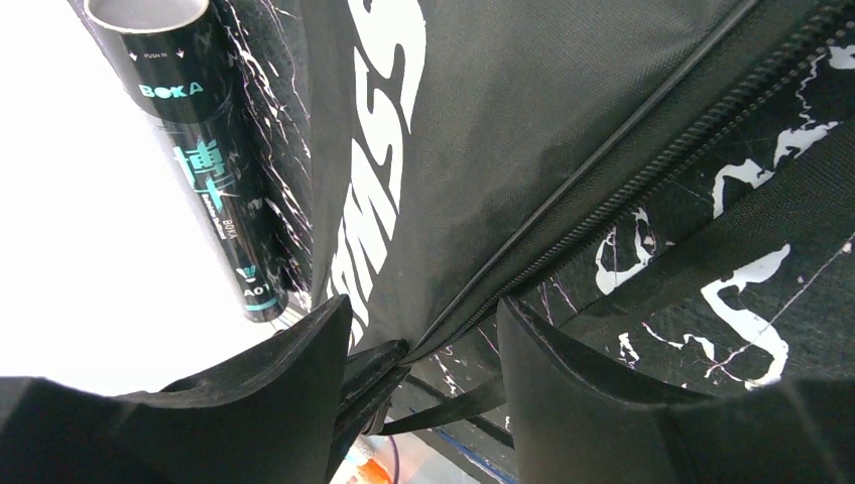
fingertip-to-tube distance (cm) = 23.4
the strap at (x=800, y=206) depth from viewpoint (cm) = 11.4
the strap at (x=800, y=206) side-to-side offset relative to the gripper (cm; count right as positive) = +10.0
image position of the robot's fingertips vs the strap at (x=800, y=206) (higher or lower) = lower
